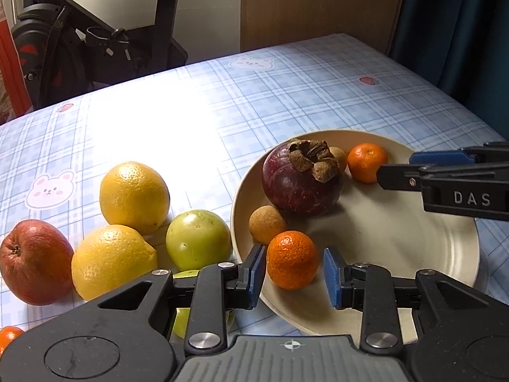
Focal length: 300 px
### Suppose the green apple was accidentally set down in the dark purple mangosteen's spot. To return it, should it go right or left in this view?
Left.

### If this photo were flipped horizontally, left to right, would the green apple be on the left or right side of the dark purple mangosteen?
Right.

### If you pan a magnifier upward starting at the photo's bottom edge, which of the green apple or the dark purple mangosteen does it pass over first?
The green apple.

